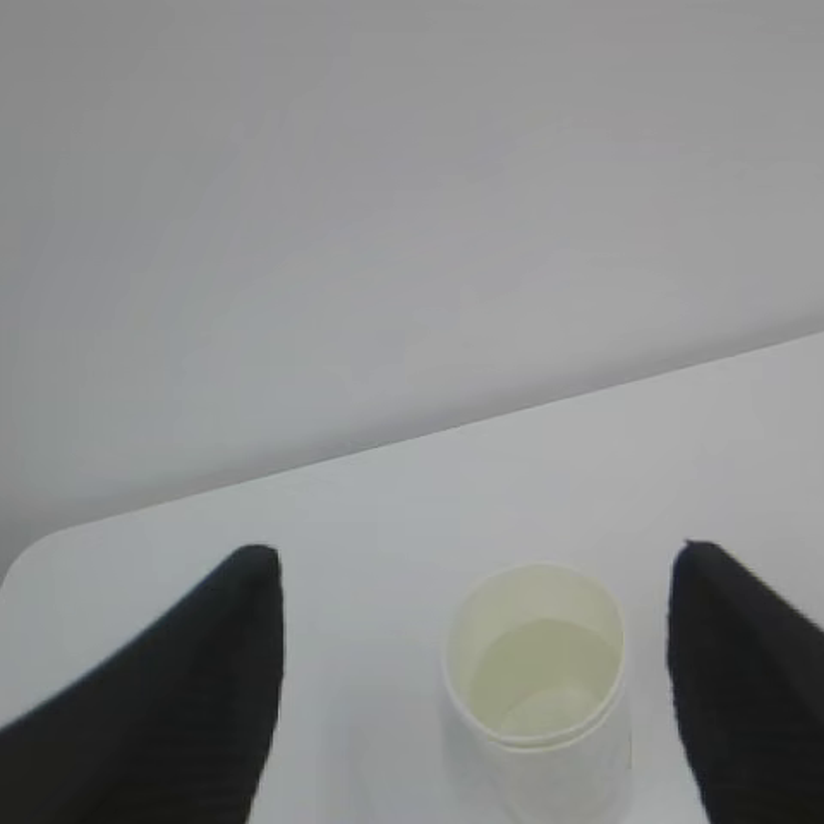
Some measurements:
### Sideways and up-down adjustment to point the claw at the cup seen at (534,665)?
right: 0.026 m / down: 0.154 m

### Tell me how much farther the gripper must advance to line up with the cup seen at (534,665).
0.181 m

